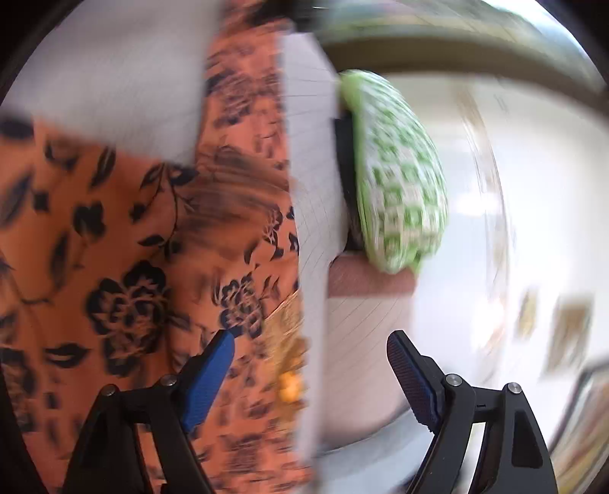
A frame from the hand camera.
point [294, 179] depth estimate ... 30.7 cm.
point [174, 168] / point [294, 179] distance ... 19.9 cm.
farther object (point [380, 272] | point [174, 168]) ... Point [380, 272].
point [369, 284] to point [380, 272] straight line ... 3.5 cm.
